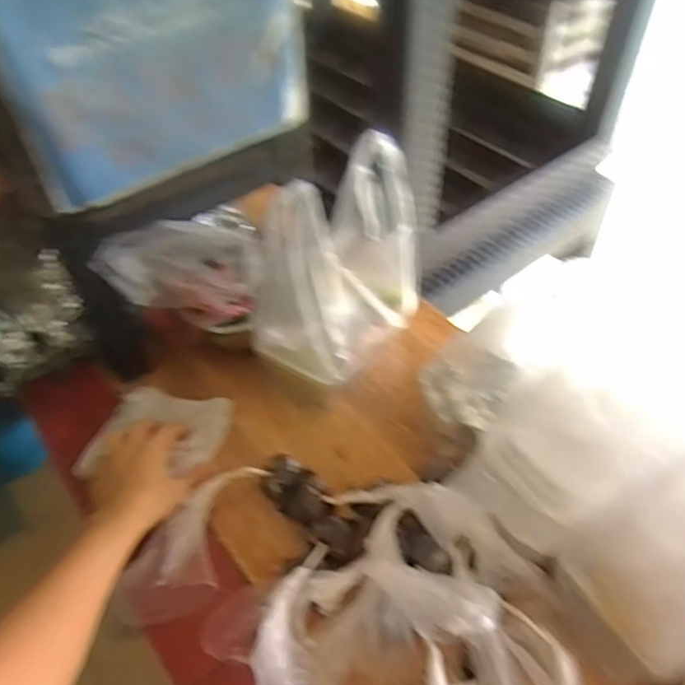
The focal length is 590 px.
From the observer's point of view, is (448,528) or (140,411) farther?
(140,411)

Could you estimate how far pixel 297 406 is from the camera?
2.371ft

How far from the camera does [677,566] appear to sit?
1.409ft

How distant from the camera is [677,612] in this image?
0.43 metres

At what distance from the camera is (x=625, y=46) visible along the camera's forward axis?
98.1 centimetres

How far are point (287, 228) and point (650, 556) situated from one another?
16.12 inches

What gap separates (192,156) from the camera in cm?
61.2

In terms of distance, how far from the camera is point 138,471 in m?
0.58

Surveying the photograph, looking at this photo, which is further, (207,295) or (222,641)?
(207,295)

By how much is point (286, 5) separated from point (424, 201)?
342 mm

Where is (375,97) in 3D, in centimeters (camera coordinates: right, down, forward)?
(4.1, -29.7, 72.2)

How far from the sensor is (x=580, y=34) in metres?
1.30

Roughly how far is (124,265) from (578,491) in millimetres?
487

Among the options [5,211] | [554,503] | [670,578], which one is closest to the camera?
[670,578]

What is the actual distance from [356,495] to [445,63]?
512 millimetres

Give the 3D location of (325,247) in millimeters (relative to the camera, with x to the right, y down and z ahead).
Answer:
(-16, -93, 586)

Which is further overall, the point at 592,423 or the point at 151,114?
the point at 151,114

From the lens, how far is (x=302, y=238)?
56.5 cm

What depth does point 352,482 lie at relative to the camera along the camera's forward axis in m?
0.65

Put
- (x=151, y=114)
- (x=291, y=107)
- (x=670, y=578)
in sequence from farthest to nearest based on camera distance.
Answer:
(x=291, y=107), (x=151, y=114), (x=670, y=578)

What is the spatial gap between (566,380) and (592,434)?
0.05 meters

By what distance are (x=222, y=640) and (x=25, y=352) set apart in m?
0.45

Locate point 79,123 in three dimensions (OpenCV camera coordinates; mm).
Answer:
(-229, -191, 530)
